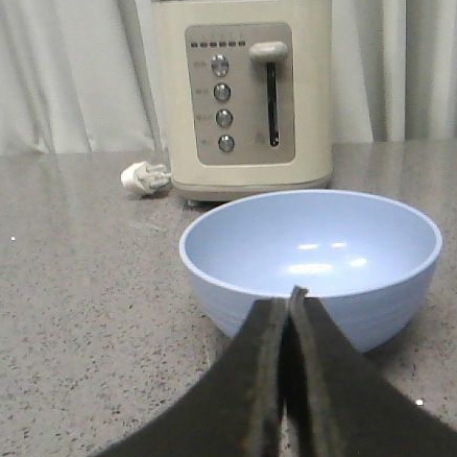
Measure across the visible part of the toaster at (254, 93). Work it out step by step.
Actual span ≈ 13.8 cm
Edge pixels: (163, 94), (329, 93)
Apparent span = sqrt((329 - 163)^2 + (94 - 93)^2) = 166 px
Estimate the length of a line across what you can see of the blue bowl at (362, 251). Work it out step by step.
Actual span ≈ 11.9 cm
Edge pixels: (179, 251), (430, 279)
Apparent span = sqrt((430 - 179)^2 + (279 - 251)^2) = 253 px
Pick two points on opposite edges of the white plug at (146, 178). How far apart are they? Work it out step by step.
Actual span ≈ 3.2 cm
Edge pixels: (146, 162), (146, 194)
Apparent span = 194 - 162 = 32 px
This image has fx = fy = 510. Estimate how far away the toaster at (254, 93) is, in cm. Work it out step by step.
Depth = focal length * actual span / apparent span = 510 * 13.8 / 166 = 42.4 cm
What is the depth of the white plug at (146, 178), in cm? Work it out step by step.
Depth = focal length * actual span / apparent span = 510 * 3.2 / 32 = 51.0 cm
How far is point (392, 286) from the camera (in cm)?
21.3
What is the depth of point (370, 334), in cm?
22.5
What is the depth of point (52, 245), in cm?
40.8
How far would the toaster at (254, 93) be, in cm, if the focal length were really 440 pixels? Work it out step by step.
Depth = focal length * actual span / apparent span = 440 * 13.8 / 166 = 36.6 cm
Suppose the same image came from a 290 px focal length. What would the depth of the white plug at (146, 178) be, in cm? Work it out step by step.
Depth = focal length * actual span / apparent span = 290 * 3.2 / 32 = 29.0 cm
